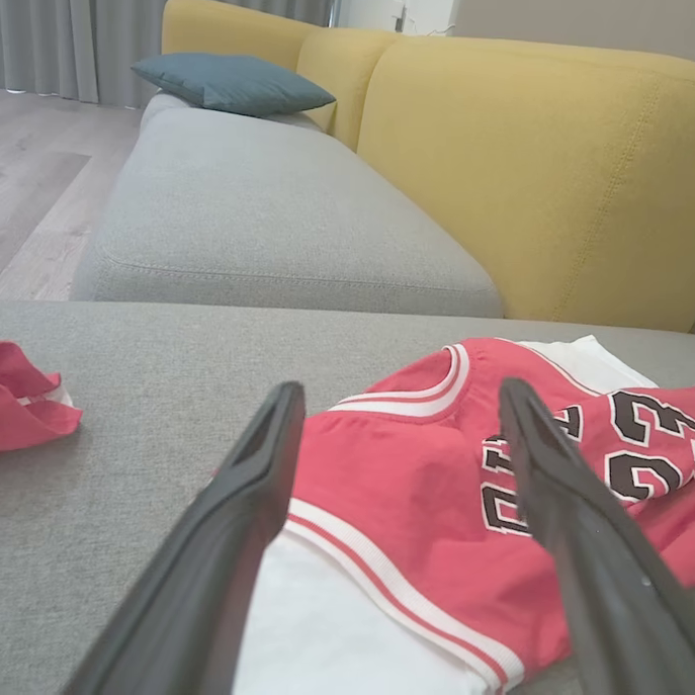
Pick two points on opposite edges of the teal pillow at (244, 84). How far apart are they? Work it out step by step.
True size: about 66.1 cm
Opposite edges: (132, 66), (334, 99)
Size in the image = sqrt((334 - 132)^2 + (99 - 66)^2) = 205 px
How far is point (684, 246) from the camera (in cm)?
69.6
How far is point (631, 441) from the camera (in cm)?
29.3
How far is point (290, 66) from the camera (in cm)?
246.8
